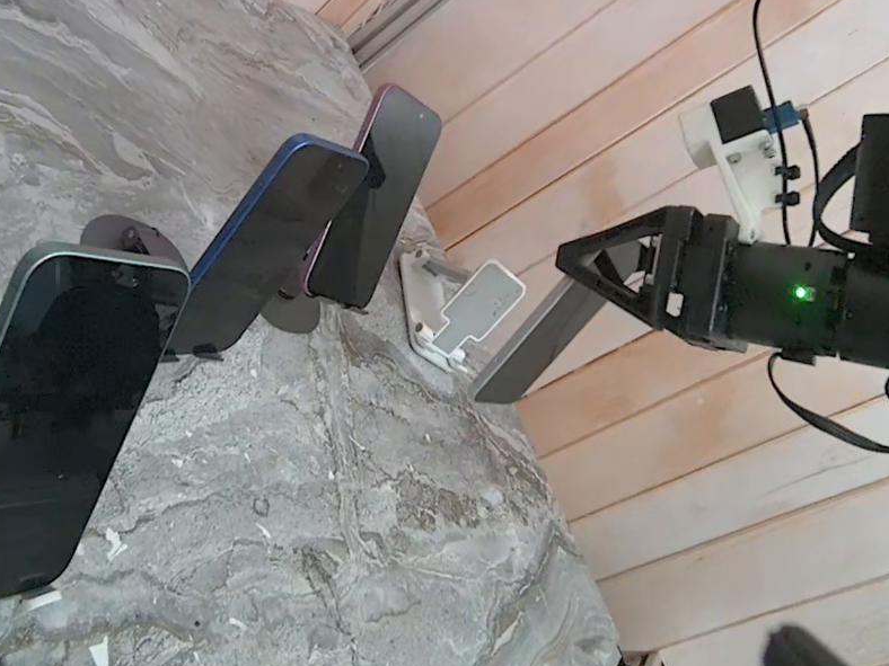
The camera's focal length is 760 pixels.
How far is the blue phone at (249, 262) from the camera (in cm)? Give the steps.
Actual size ~ 14.6 cm
Edges: (185, 353), (335, 143)
Apparent size = sqrt((335 - 185)**2 + (353 - 143)**2) = 258 px
Distance = focal length * actual size / apparent size = 760 * 14.6 / 258 = 43.0 cm
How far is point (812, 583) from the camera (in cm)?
74.4
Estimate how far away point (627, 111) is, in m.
0.825
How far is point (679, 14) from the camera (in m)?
0.797
